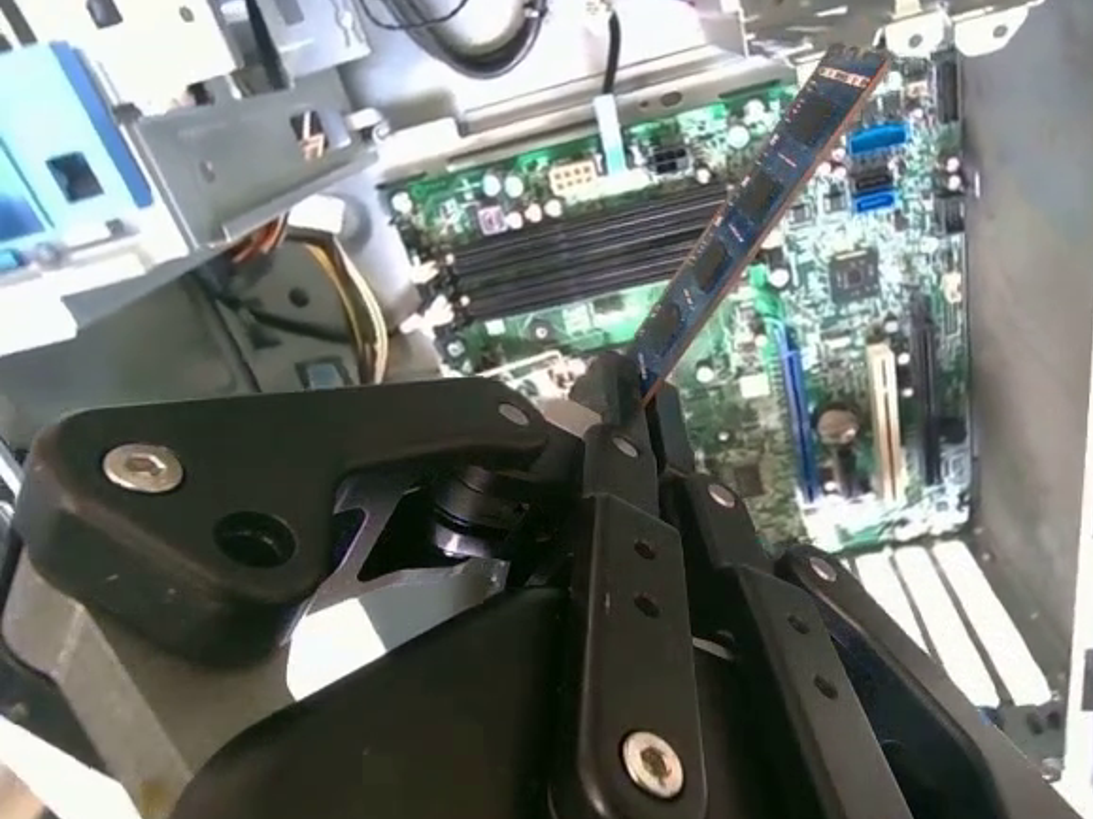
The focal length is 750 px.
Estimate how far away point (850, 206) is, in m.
0.326
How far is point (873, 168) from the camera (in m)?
0.315
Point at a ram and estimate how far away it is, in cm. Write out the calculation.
Location: (756, 206)
Endpoints: (642, 368), (863, 53)
Size in pixels = √((863 − 642)² + (368 − 53)²) = 385 px
Real size ≈ 7.0 cm
Depth = focal length × real size / size in pixels = 750 × 7.0 / 385 = 13.6 cm
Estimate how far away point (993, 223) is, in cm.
29.8
